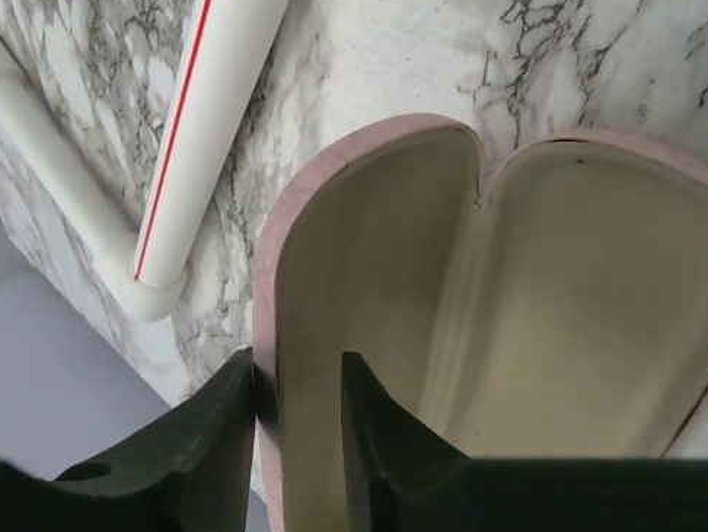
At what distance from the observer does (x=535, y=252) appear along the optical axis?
0.491ft

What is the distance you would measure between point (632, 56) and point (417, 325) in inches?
3.45

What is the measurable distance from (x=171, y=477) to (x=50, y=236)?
47.4cm

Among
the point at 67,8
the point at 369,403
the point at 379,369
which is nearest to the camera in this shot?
the point at 369,403

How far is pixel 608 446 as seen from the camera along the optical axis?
159 millimetres

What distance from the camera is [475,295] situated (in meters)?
0.17

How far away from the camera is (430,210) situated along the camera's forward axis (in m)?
0.15

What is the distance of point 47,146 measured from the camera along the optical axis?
0.33m

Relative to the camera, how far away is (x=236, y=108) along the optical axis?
189 mm

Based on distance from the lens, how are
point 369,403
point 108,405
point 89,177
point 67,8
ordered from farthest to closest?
point 108,405 → point 89,177 → point 67,8 → point 369,403

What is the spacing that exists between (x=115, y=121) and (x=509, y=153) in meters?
0.22

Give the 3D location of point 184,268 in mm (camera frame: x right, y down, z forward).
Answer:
(-92, 2, 304)

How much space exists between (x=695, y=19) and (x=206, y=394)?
0.381 feet

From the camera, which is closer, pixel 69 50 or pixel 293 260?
pixel 293 260

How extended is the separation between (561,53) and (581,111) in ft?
0.04

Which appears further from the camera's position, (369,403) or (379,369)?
(379,369)

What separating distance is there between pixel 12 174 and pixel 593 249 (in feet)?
1.59

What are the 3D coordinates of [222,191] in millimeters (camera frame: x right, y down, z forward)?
(-59, -33, 252)

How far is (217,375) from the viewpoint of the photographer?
4.78 inches

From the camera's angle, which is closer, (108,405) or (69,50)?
(69,50)

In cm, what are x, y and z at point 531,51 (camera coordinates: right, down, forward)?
(4.0, -4.9, 13.4)

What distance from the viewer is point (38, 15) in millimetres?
300

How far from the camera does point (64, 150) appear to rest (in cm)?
33.0
